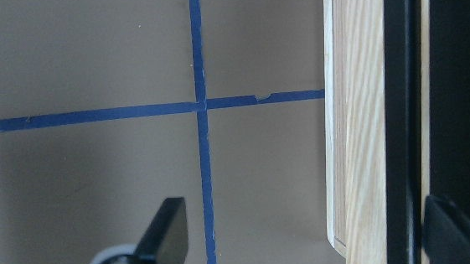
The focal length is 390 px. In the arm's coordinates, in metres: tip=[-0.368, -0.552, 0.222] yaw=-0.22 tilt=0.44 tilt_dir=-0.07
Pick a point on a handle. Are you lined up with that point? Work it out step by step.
Handle: at (402, 123)
Going straight down, the gripper lands at: (188, 124)
Offset right in the image ≈ 0.023 m
Offset up in the image ≈ 0.037 m
Image right, in the arm's axes = (cos(yaw), sin(yaw)) = (cos(-0.22), sin(-0.22)) = (0.976, -0.218)
Image up, in the arm's axes = (-sin(yaw), cos(yaw)) = (0.218, 0.976)
Move = offset right × image right + offset up × image up = 0.023 × (0.976, -0.218) + 0.037 × (0.218, 0.976) = (0.031, 0.031) m
Goal = tip + move = (-0.368, -0.552) + (0.031, 0.031) = (-0.337, -0.521) m
Distance to move = √(0.031² + 0.031²) = 0.044 m
Lined up (within 0.02 m)? 0.044 ≥ 0.02, so no
